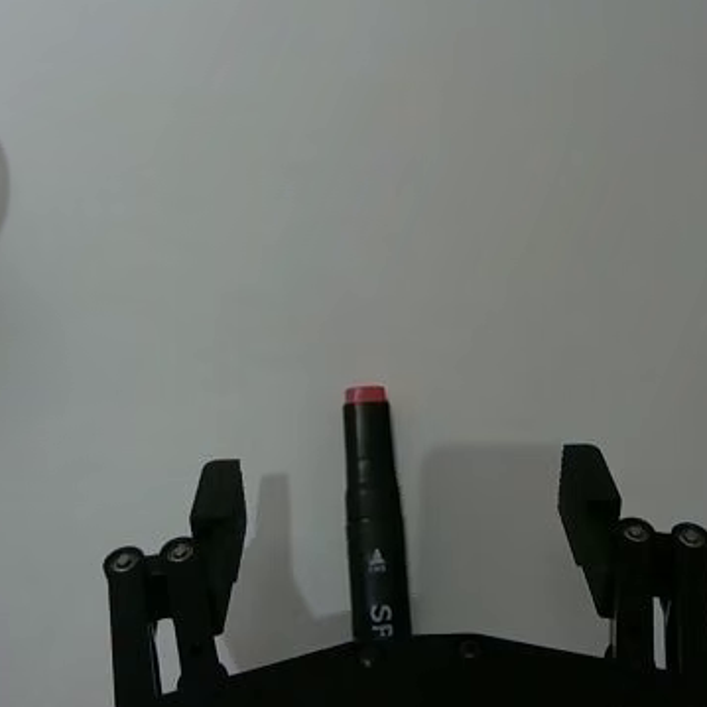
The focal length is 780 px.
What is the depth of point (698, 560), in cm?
14.1
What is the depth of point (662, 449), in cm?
27.9
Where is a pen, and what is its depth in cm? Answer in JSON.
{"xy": [371, 514], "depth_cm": 23.7}
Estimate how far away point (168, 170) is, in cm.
30.2
